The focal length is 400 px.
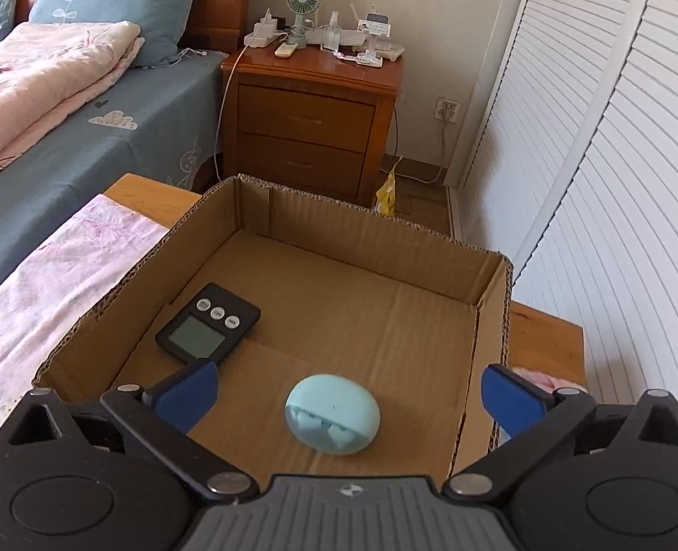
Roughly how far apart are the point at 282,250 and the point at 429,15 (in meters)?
1.17

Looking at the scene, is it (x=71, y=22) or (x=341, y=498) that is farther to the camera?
(x=71, y=22)

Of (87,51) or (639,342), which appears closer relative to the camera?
(639,342)

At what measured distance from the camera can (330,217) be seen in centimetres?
35.0

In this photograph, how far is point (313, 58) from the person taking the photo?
1031 millimetres

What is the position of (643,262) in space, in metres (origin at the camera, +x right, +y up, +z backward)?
(0.357, 0.014, -0.386)

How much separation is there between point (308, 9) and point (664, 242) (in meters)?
1.09

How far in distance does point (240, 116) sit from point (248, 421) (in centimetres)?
100.0

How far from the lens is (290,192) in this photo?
1.134 feet

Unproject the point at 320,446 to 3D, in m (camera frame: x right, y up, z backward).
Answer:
(-0.011, -0.104, -0.234)

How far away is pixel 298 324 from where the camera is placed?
324 millimetres

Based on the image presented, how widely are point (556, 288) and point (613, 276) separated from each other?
0.15m

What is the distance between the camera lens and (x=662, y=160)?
359mm

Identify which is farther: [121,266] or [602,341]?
[602,341]

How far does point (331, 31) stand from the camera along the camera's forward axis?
3.480 feet

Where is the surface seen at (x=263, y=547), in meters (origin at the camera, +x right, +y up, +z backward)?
(-0.010, -0.035, -0.044)

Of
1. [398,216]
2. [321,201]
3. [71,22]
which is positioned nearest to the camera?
[321,201]

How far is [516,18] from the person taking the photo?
1.03 m

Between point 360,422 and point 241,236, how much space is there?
218 mm

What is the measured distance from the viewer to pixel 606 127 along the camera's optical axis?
1.608 ft

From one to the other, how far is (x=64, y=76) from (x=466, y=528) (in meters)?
1.02

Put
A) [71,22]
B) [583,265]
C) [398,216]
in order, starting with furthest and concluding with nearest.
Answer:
[398,216]
[71,22]
[583,265]

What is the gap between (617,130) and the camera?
1.515 ft
